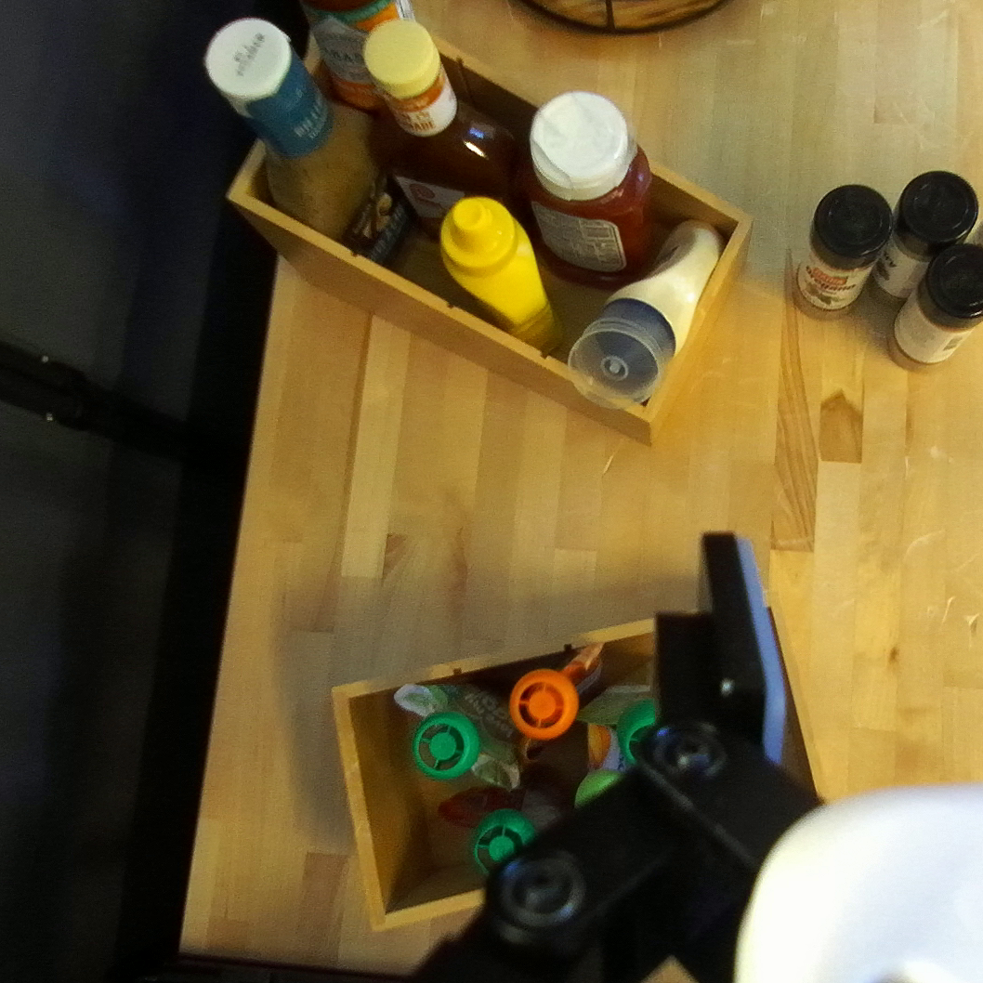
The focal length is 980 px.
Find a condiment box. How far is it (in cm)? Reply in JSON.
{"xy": [410, 294], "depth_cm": 57.1}
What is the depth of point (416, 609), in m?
0.64
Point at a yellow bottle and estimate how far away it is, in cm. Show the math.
Pixel: (490, 259)
Edge pixels: (477, 297), (532, 252)
Span in pixels = √((532 − 477)² + (297 − 252)²) = 71 px
True span ≈ 3.9 cm
Distance from the camera = focal length × true span / span in pixels = 980 × 3.9 / 71 = 53.8 cm
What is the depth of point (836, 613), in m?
0.62
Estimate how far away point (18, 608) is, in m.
0.67
